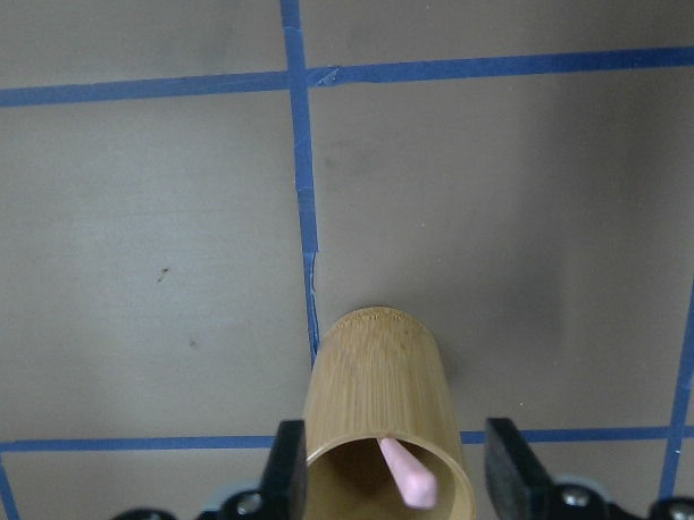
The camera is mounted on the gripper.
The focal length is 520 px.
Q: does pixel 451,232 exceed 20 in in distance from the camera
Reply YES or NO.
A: NO
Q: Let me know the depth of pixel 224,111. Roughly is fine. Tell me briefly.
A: Somewhere near 12 in.
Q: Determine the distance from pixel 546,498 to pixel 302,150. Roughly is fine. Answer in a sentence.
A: My estimate is 9 in.
